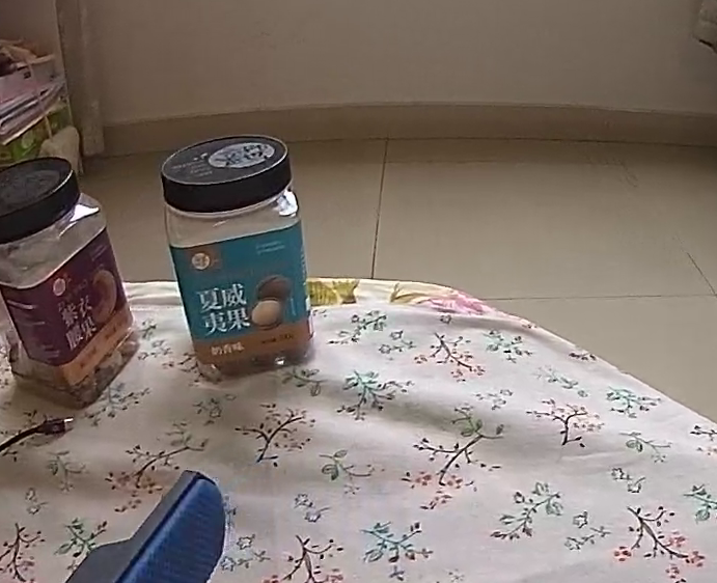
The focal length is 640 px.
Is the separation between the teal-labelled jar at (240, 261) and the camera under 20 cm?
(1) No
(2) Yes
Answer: (1)
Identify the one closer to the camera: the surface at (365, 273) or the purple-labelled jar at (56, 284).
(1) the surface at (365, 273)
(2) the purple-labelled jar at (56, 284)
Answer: (2)
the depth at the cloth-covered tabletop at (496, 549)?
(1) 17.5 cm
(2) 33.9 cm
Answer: (2)
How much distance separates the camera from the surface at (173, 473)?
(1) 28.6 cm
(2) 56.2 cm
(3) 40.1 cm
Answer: (3)
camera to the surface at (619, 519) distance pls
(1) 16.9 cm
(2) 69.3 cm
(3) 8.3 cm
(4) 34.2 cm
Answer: (4)
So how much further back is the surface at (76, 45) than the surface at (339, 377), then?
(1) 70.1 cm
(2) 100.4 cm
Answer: (2)
